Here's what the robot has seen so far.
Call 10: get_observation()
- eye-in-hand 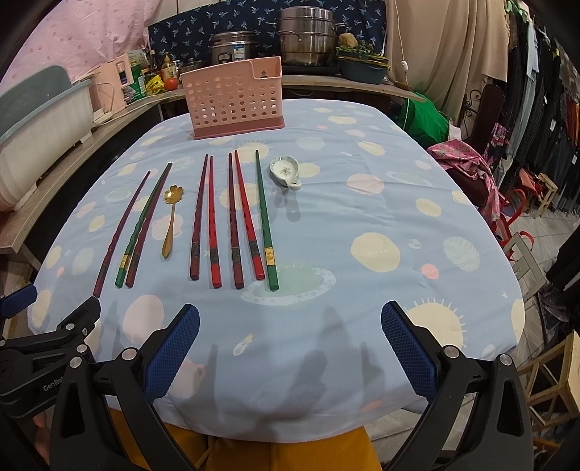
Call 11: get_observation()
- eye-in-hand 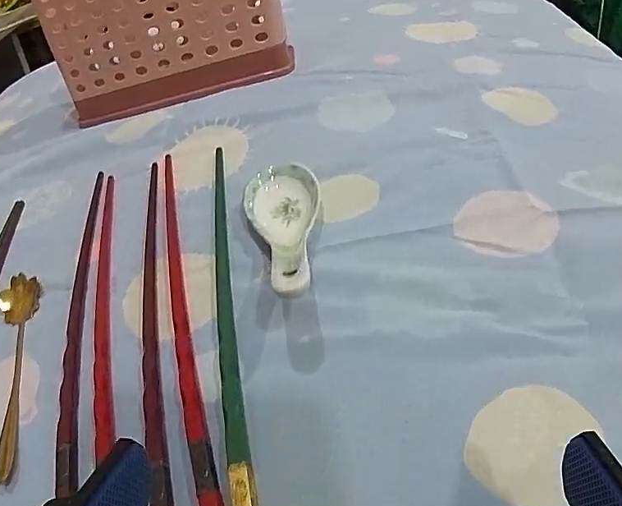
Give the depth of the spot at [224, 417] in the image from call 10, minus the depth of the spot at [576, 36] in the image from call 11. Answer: -0.27 m.
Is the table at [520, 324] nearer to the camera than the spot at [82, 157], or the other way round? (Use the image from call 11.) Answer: The table at [520, 324].
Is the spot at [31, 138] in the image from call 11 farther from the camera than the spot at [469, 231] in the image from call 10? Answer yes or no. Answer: Yes.
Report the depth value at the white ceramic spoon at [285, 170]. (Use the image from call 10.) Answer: 0.28 m.
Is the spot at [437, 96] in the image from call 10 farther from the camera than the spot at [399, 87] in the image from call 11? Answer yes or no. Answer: Yes.
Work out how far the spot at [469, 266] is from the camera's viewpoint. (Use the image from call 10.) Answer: 0.18 m.
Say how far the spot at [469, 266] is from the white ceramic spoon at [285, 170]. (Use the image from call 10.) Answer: 0.25 m.
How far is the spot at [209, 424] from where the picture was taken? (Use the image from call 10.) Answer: 0.11 m.
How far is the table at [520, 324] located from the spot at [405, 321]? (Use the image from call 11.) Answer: 0.04 m.
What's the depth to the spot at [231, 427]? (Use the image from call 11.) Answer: 0.17 m.
